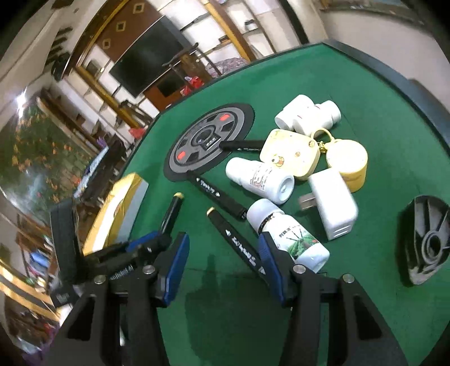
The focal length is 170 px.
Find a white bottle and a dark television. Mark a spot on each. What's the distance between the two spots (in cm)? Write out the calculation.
White bottle: at (269, 182), depth ≈ 15.5 cm
Dark television: at (141, 64), depth ≈ 171.7 cm
Offset across the image ≈ 210.2 cm
Depth offset = 171.7 − 15.5 = 156.2 cm
Total distance = √(offset across the image² + depth offset²) = √(210.2² + 156.2²) = 261.9 cm
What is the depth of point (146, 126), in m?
2.69
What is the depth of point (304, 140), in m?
0.16
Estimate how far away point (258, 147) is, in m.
0.22
